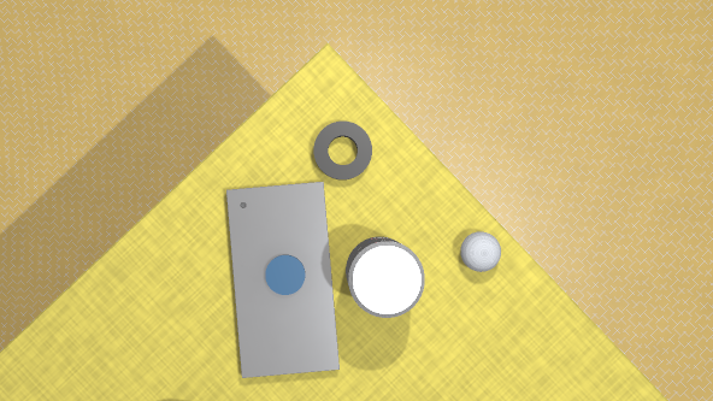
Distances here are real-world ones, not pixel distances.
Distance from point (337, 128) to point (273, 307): 20.4 centimeters
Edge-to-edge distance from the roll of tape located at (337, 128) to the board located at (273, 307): 0.8 centimeters
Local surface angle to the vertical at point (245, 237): 90 degrees
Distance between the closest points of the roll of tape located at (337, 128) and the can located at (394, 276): 6.8 centimeters
